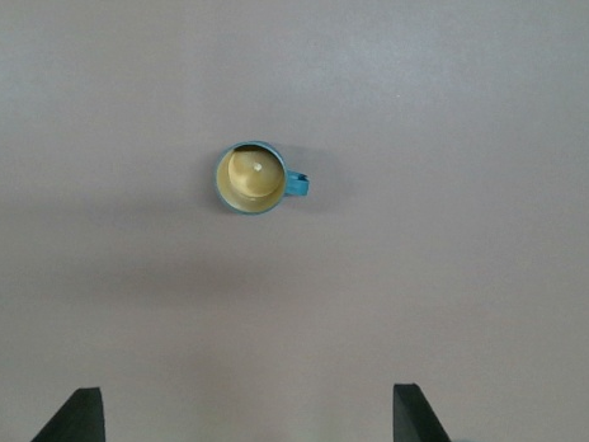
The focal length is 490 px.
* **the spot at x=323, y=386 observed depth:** 27.3 in
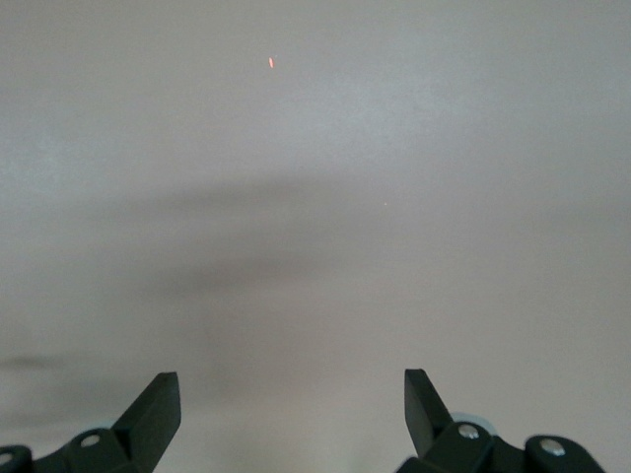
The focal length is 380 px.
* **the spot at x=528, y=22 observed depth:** 18.3 in
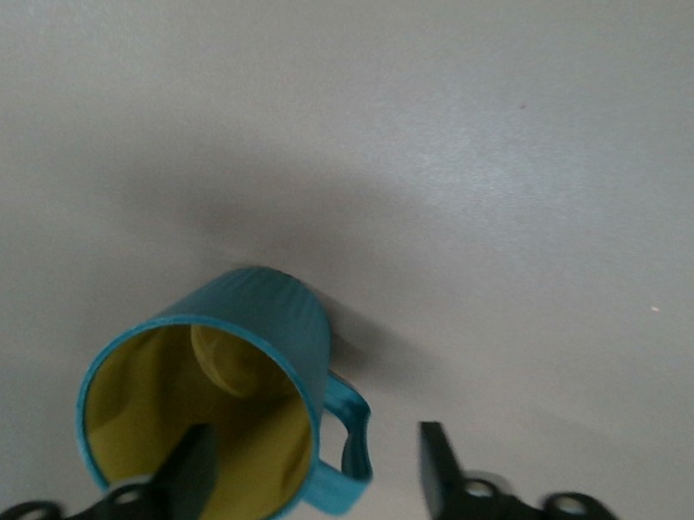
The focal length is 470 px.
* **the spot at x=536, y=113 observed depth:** 8.3 in
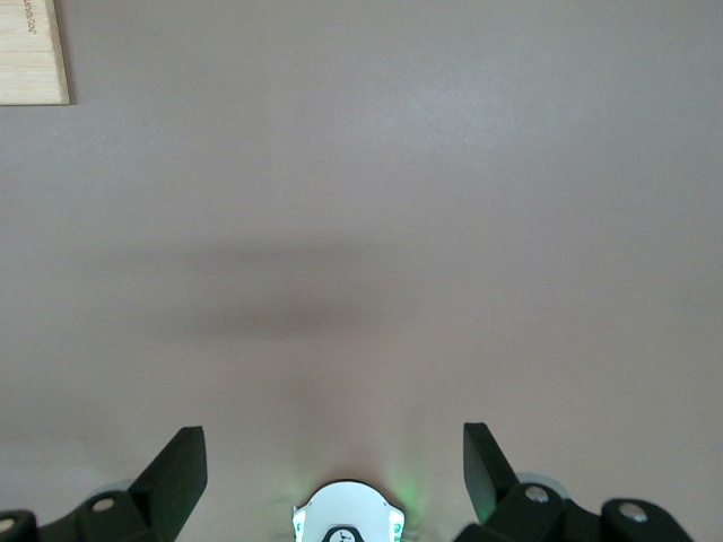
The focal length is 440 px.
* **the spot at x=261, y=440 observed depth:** 28.1 in
